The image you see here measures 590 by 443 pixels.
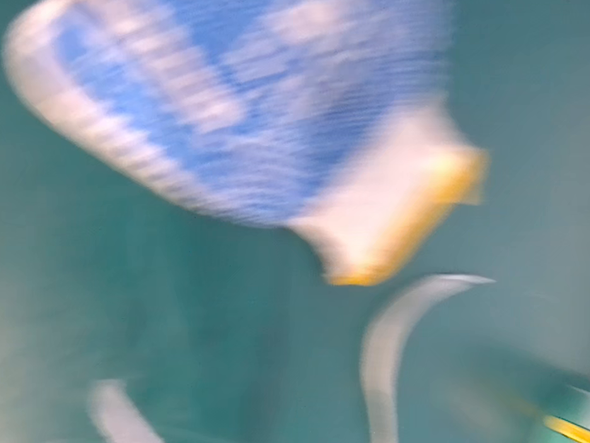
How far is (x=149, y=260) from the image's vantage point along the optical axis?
16.1cm

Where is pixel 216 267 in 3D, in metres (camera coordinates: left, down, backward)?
(0.033, 0.019, -0.175)

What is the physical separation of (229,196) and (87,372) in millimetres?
87

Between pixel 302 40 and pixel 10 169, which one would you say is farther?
pixel 302 40

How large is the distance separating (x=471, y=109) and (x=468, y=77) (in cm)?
1.4

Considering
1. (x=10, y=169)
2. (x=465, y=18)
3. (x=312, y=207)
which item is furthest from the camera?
(x=465, y=18)

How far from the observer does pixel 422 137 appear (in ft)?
0.663

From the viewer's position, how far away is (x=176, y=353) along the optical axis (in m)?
0.171

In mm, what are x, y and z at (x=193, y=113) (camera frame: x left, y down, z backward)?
(37, -35, -158)

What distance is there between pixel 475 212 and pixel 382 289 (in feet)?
0.213

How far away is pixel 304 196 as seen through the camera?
178mm

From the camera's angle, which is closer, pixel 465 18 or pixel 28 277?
pixel 28 277

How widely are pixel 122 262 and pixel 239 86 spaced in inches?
2.95

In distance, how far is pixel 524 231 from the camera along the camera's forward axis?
26.2 centimetres

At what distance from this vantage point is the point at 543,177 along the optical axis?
263 millimetres

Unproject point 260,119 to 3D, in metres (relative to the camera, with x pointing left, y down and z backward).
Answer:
(0.014, -0.034, -0.169)

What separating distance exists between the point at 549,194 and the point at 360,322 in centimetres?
13.6

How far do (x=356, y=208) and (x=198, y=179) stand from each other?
2.67 inches

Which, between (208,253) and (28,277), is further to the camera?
(208,253)

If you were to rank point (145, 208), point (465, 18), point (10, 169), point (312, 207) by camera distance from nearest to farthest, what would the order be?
point (10, 169) < point (145, 208) < point (312, 207) < point (465, 18)

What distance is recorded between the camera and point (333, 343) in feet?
0.682

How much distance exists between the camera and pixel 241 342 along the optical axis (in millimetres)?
184

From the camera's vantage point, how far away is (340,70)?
0.183 m
